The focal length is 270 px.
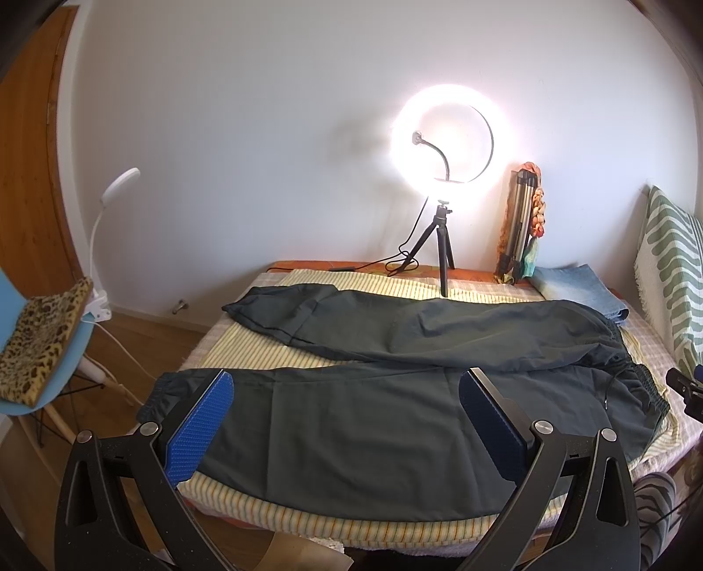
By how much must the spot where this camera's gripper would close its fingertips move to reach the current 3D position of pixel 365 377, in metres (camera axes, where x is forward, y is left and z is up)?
(0.256, -0.027, -0.097)

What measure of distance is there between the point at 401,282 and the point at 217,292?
690 mm

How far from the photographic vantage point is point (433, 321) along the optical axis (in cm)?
47.9

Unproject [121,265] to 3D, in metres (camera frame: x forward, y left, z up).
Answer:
(1.000, 1.139, 0.118)

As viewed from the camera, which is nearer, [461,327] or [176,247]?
[461,327]

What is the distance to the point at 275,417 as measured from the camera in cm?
32.7

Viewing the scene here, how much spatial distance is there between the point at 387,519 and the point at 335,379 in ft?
0.715

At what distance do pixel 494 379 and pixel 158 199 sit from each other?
3.702ft

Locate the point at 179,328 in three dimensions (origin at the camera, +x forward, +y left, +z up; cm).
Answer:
(106.1, 77.9, -18.0)

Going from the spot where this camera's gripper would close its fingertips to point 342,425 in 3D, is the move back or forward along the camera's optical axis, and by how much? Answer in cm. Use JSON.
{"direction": "forward", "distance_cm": 18.6}

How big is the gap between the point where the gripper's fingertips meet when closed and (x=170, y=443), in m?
0.091

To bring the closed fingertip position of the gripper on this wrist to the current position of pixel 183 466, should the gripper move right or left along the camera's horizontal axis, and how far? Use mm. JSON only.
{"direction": "left", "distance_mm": 52}

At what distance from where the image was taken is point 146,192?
775 mm

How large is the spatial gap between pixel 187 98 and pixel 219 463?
954 mm

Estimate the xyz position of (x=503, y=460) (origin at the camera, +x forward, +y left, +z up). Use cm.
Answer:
(6.4, -5.1, -5.6)

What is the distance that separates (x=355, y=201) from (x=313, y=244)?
17.9 cm

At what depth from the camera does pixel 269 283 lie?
0.667 meters

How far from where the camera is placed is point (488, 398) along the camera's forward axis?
0.081 meters

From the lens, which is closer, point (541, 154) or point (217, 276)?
point (541, 154)

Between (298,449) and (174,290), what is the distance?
0.997 m

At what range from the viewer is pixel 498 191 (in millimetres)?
592

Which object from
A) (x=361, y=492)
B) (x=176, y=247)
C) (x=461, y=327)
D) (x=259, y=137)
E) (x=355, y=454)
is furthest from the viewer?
(x=176, y=247)

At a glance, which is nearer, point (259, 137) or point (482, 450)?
point (482, 450)

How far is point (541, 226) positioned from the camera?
53.4 centimetres

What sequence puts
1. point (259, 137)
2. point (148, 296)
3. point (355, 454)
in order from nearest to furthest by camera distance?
point (355, 454), point (259, 137), point (148, 296)

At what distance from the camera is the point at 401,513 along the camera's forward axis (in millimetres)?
208

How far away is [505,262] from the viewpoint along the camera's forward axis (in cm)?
63.1
